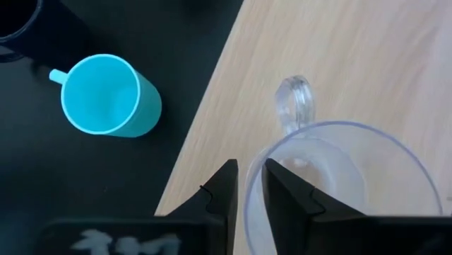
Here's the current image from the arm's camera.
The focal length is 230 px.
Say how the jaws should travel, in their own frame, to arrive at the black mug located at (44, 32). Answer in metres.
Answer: Move 0.235 metres left, 0.068 metres up and 0.203 metres forward.
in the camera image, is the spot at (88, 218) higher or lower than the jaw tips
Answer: The spot at (88, 218) is lower in the camera image.
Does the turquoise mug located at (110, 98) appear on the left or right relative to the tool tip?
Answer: Should be left.
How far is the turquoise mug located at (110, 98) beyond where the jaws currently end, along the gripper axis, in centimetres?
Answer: 20.6 centimetres.
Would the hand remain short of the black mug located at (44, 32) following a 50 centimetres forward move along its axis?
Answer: No
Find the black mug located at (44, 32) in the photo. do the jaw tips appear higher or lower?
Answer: In the photo, the jaw tips appear lower than the black mug located at (44, 32).
